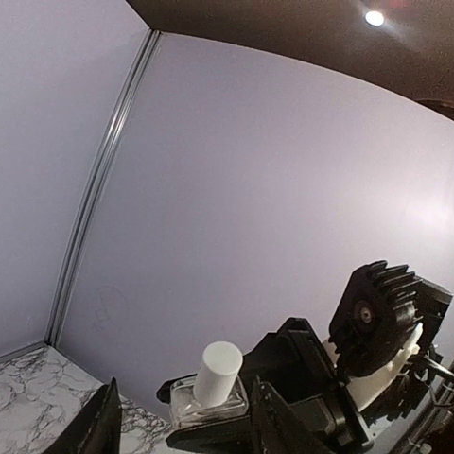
| required lateral move for the white cap at x=221, y=357 | Right. |
| required lateral move for the small polish bottle at x=211, y=396 | Right. |
| distance camera to the white cap at x=221, y=357 | 11.6 cm. |
| remaining end effector advance to the small polish bottle at x=211, y=396 | 2.1 cm. |
